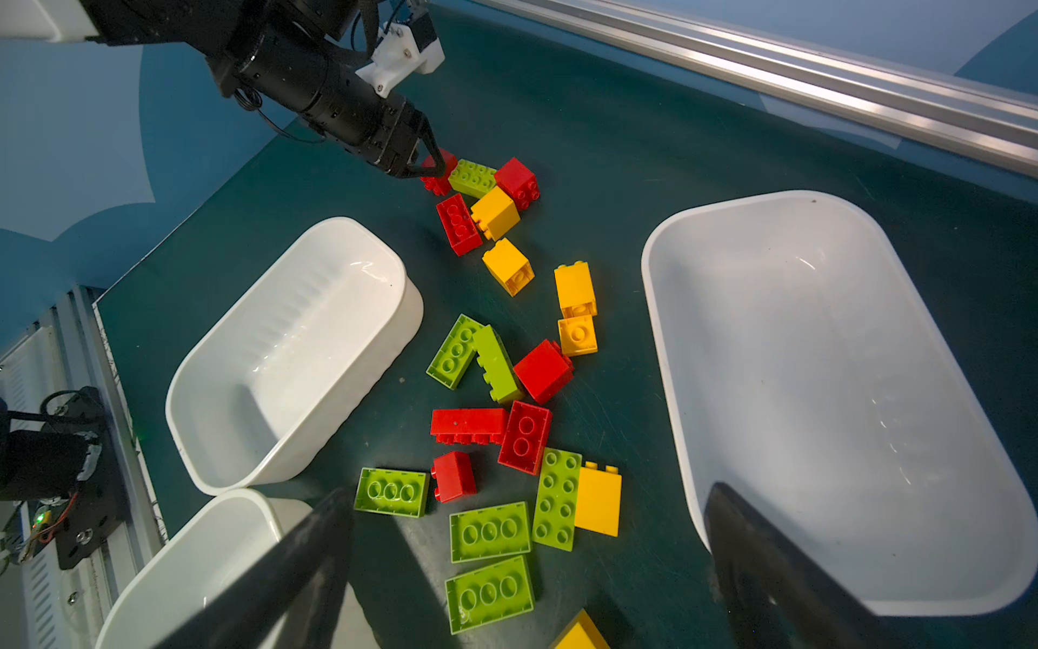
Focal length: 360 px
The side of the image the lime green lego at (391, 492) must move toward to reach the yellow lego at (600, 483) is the right.
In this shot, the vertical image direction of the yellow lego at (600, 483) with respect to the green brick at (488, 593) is up.
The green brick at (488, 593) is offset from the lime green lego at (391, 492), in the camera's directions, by 8.9 cm to the right, 4.8 cm down and 4.6 cm back.
